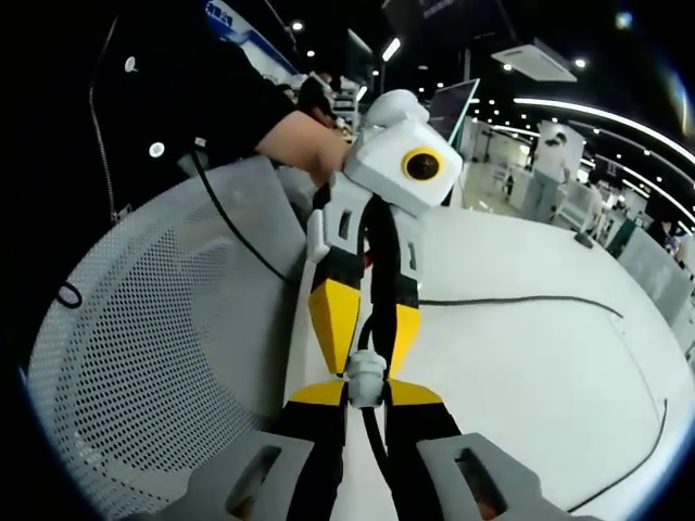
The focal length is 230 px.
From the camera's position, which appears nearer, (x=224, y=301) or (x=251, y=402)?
(x=251, y=402)

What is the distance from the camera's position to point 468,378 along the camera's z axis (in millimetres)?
190

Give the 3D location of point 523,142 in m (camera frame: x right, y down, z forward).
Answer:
(3.486, -2.617, 3.284)

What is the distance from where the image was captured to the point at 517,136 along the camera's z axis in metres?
3.359

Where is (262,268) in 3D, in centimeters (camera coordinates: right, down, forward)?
(-11.3, 0.0, 26.2)

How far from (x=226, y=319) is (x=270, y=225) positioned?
0.162 meters

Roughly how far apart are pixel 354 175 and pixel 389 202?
0.039 meters

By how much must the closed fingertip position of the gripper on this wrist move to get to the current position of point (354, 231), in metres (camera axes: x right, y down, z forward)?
(-0.005, -0.085, 0.022)

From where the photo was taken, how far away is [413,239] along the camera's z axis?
0.178 metres

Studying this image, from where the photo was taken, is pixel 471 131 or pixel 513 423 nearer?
pixel 513 423

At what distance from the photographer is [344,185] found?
0.160 meters

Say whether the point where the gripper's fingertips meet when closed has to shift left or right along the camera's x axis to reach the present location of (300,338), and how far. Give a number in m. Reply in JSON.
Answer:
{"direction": "left", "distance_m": 0.062}

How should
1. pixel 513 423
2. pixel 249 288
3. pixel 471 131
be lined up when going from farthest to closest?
pixel 471 131 → pixel 249 288 → pixel 513 423

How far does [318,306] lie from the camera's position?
0.402ft

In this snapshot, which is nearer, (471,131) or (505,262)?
(505,262)

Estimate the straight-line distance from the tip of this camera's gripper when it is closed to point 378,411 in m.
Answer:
0.072

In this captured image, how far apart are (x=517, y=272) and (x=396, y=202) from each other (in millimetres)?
324

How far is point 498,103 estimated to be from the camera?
9.990 feet

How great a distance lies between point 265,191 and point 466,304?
32.4 cm

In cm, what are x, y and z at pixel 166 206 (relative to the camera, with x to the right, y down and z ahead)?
(-16.7, -5.4, 14.6)

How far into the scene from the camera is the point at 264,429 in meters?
0.150

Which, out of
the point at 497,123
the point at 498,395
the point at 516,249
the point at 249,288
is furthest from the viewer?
the point at 497,123

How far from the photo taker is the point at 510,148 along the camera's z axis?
3644mm

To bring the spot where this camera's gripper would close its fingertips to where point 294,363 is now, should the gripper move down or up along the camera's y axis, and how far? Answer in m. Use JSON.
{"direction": "down", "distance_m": 0.028}

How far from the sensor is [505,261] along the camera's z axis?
0.380 m

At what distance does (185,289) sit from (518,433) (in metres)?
0.322

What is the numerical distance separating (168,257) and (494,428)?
31.6cm
